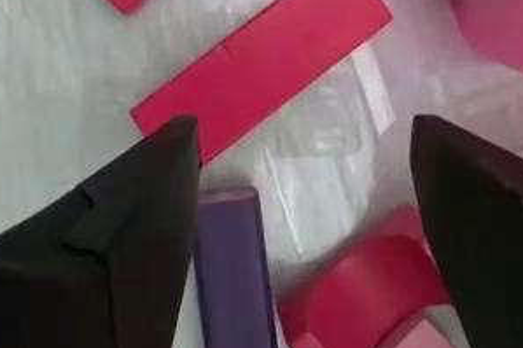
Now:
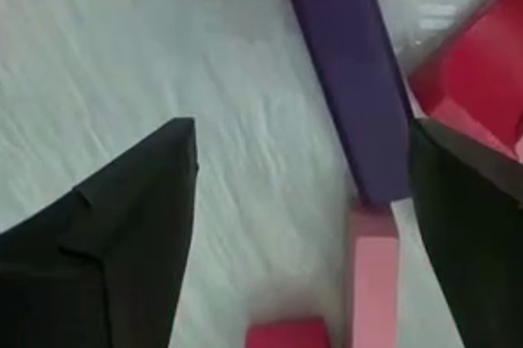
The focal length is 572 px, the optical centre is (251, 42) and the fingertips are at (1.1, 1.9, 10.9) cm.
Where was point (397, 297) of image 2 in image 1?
out of view
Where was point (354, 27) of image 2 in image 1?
[238, 249]
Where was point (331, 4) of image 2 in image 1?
[223, 224]
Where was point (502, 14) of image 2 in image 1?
[363, 260]
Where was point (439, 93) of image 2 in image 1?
[302, 325]
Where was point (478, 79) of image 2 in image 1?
[336, 315]
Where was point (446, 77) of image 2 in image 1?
[309, 311]
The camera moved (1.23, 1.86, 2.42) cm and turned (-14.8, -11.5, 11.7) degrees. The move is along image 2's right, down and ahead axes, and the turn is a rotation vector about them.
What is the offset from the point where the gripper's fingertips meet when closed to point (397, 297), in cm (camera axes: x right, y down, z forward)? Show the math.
Same point in image 1: out of view, so can't triangulate
Depth ≈ 18.1 cm
Right of the camera = (x − centre x) × depth / focal length = (397 − 251) × 18.1 / 572 = 4.6 cm
Down from the camera = (y − centre y) × depth / focal length = (297 − 42) × 18.1 / 572 = 8.1 cm
Offset = (right, down, depth) − fingertips = (4.6, 8.1, 18.1) − (1.1, 1.9, 10.9) = (3.5, 6.2, 7.2) cm
Between the fingers? no
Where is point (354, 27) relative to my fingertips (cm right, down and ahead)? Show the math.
Same point in image 1: (238, 249)
Lens distortion: small
With the camera's turn undone = (238, 249) rotated by (14.8, 11.5, -11.7) degrees = (378, 83)
Shift in y = 83 − 27 = 56 px
Pixels from centre = 83 − 42 = 41 px
Depth = (focal length × move down − pixels from centre × move ahead) / shift = (572 × 1.86 − 41 × 2.42) / 56 = (1063.92 − 99.22) / 56 = 964.7 / 56 = 17.2 cm
Right of the camera = (x − centre x) × depth / focal length = (354 − 251) × 17.2 / 572 = 3.1 cm
Down from the camera = (y − centre y) × depth / focal length = (27 − 42) × 17.2 / 572 = -0.5 cm
Offset = (right, down, depth) − fingertips = (3.1, -0.5, 17.2) − (1.1, 1.9, 10.9) = (2.0, -2.4, 6.3) cm
Between the fingers? no
